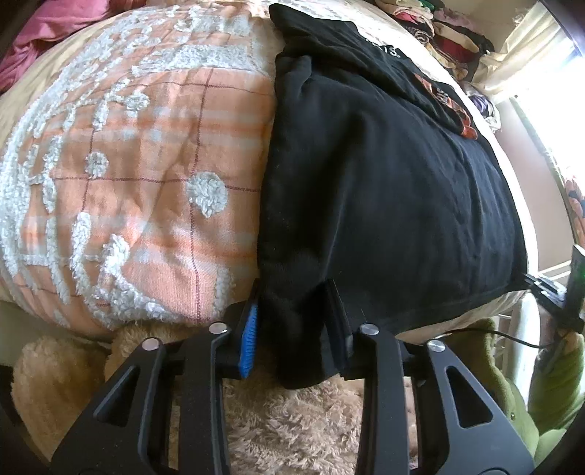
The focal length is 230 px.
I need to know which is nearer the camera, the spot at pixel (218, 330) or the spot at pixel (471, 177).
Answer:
The spot at pixel (218, 330)
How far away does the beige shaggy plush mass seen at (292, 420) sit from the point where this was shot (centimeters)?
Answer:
7.8 centimeters
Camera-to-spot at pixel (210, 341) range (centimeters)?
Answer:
6.9 centimeters
